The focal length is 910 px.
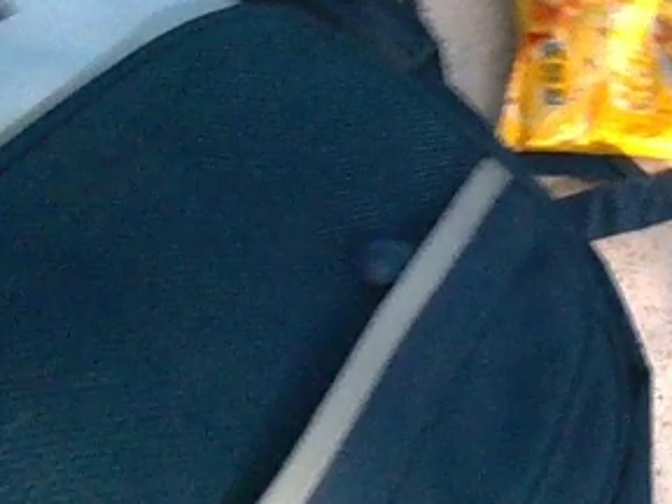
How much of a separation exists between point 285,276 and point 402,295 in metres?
0.031

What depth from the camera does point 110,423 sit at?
0.216 meters

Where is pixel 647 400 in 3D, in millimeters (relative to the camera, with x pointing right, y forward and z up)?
(104, 292, -50)

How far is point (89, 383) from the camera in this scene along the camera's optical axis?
21.8cm

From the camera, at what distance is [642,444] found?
282 millimetres

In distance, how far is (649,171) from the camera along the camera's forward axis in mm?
438

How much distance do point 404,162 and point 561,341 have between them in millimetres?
71

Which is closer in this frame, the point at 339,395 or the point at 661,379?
the point at 339,395

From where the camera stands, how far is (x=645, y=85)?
16.74 inches

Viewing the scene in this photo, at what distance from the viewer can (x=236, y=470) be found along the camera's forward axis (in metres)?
0.219

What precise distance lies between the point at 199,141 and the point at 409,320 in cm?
7.5

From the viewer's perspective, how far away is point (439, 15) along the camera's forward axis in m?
0.432

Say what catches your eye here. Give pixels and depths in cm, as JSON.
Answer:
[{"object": "backpack", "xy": [178, 432], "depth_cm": 21.8}]

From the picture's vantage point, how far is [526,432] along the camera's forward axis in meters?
0.248

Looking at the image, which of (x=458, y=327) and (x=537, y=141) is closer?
(x=458, y=327)

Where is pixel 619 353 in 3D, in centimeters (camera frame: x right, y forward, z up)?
(9.1, 28.3, -3.3)

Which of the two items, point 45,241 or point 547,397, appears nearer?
point 45,241

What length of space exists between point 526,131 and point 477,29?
0.062 m
